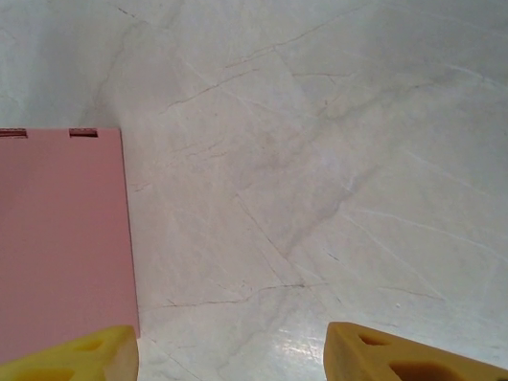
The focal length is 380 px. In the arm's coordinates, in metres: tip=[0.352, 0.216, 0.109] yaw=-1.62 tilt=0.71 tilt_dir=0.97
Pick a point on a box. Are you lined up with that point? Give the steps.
Box: pixel (37, 232)
Where the gripper would land if lowered straight down: (355, 260)
Gap right in the picture ≈ -0.159 m
Gap up in the picture ≈ 0.007 m
Picture right, in the arm's axes = (cos(yaw), sin(yaw)) = (cos(-1.62), sin(-1.62)) = (-0.049, -0.999)
Picture up, in the arm's axes = (-sin(yaw), cos(yaw)) = (0.999, -0.049)
Move = gap right · picture right + gap up · picture up = -0.159 · (-0.049, -0.999) + 0.007 · (0.999, -0.049) = (0.015, 0.158) m
Goal = tip + move = (0.352, 0.216) + (0.015, 0.158) = (0.367, 0.374) m
Distance to move = √(0.015² + 0.158²) = 0.159 m
Lined up (within 0.02 m)? 0.159 ≥ 0.02, so no
